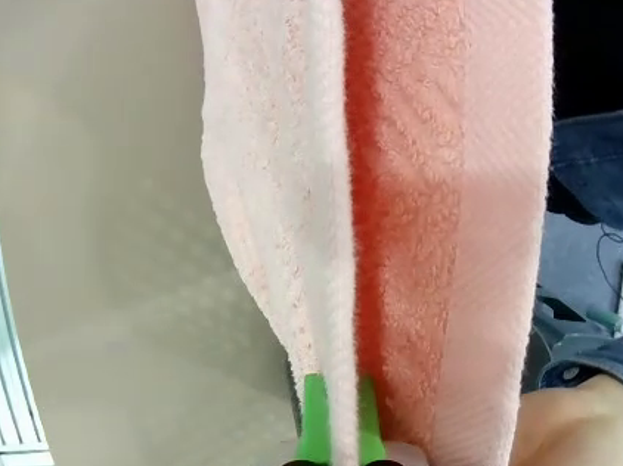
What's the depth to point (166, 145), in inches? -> Its depth is about 20.1 inches.
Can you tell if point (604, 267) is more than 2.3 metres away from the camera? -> no
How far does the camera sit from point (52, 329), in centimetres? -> Approximately 51.3 centimetres.
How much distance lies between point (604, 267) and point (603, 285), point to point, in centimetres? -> 7.4 centimetres
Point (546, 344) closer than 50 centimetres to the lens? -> no
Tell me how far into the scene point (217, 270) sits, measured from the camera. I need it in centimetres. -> Point (217, 270) sits about 54.7 centimetres away.
